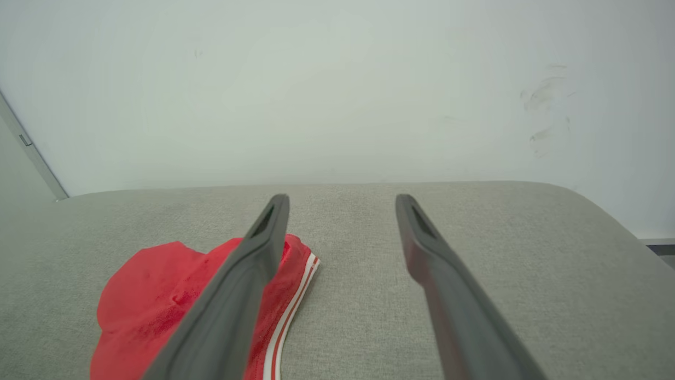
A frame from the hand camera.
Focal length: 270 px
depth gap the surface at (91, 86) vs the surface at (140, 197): 0.11 m
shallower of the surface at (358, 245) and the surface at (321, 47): The surface at (358, 245)
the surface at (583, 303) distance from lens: 0.25 m
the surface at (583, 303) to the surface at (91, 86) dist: 1.03 m
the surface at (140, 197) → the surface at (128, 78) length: 0.32 m
